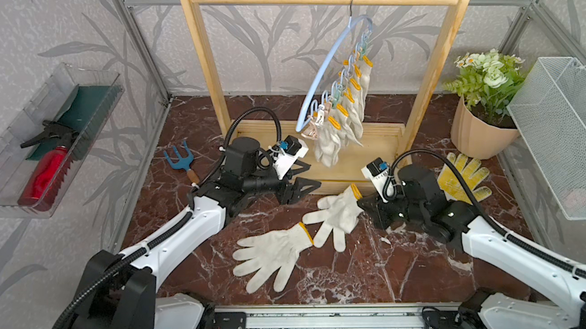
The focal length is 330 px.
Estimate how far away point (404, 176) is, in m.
0.65
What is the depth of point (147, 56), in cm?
109.9
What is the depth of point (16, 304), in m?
0.65
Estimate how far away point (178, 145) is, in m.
1.08
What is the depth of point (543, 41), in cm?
96.2
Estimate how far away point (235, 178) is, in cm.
64.8
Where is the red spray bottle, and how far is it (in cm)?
(43, 181), 60.1 cm
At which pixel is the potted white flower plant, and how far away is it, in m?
(482, 126), 0.910 m
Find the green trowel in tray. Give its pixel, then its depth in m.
(85, 108), 0.771 m
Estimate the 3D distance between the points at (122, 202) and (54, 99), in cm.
39.5
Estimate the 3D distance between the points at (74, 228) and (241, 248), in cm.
40.5
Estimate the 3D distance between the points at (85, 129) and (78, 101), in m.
0.15
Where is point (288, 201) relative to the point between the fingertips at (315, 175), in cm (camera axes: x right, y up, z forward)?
-6.0, -4.8, -5.4
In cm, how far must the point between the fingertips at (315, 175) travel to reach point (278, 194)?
10.4
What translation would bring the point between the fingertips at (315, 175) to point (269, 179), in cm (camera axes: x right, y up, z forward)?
-10.0, 0.6, -7.8
